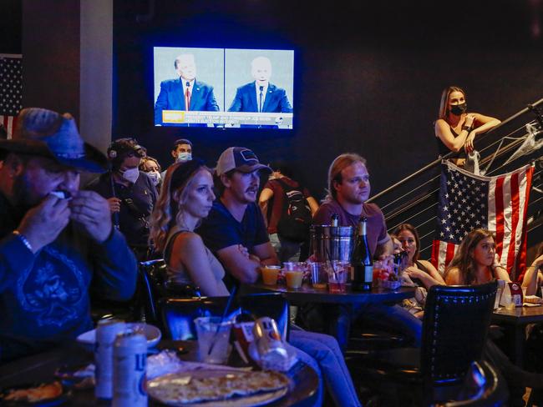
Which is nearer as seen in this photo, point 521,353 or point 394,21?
point 521,353

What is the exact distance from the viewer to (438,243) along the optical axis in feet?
21.9

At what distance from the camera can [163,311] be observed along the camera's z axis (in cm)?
243

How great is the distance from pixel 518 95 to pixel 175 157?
4.45m

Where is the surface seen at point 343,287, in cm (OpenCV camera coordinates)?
(36, 42, 357)

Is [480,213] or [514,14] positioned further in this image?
[514,14]

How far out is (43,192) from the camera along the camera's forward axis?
2246 millimetres

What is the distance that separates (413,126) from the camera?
8.98 meters

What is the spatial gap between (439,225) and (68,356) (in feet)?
16.9

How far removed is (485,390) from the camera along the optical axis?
1.52m

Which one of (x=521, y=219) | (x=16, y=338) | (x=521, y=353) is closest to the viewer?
(x=16, y=338)

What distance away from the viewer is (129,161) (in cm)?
539

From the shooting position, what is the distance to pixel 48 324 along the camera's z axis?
2197 millimetres

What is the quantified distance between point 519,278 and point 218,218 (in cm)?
351

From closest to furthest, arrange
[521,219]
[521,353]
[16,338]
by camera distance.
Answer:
[16,338] → [521,353] → [521,219]

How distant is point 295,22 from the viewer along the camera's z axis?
8922 mm

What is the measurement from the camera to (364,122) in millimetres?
8977

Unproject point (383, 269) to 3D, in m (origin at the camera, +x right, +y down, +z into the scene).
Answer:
(0.59, 0.35, 3.78)

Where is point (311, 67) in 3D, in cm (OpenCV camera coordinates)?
(50, -171, 894)

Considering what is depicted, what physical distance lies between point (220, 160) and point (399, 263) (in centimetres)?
125

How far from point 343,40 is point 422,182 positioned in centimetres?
203

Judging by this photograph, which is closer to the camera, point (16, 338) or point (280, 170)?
point (16, 338)

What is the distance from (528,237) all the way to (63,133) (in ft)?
24.3
